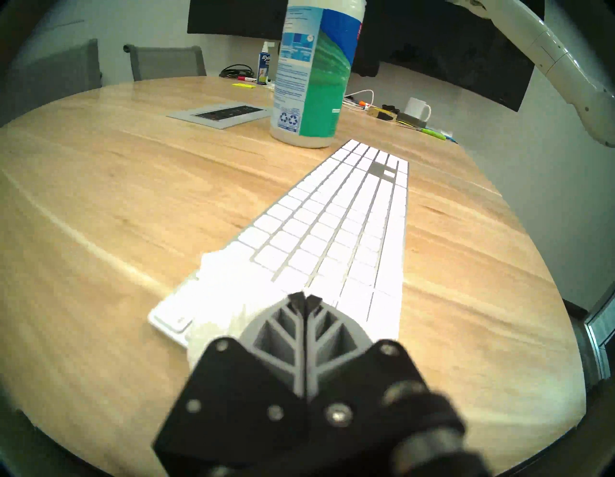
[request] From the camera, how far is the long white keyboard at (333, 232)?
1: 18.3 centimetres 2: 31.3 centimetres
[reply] 1
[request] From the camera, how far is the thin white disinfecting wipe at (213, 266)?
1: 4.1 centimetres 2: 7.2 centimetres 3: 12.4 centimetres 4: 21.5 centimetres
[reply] 3
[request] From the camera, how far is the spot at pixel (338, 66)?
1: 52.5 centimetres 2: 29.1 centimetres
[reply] 2
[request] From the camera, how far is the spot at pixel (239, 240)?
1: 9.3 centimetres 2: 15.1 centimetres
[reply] 2
